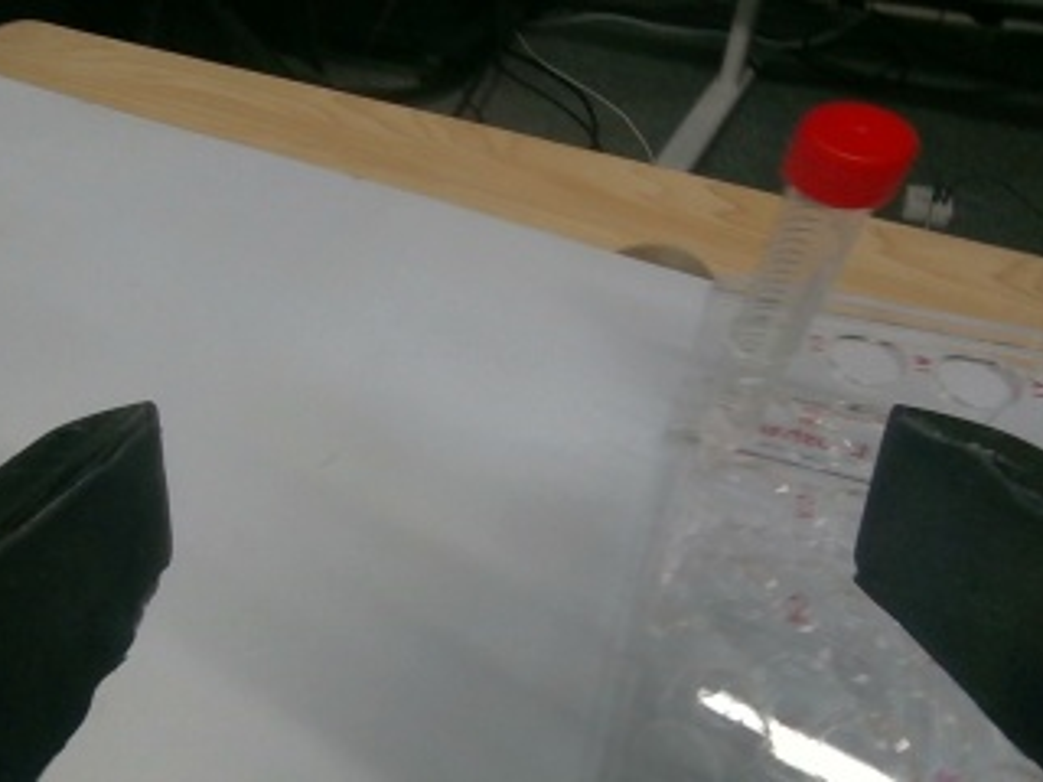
Q: Measure the width of the glossy red cap from the image.
A: Looks like 2.1cm.
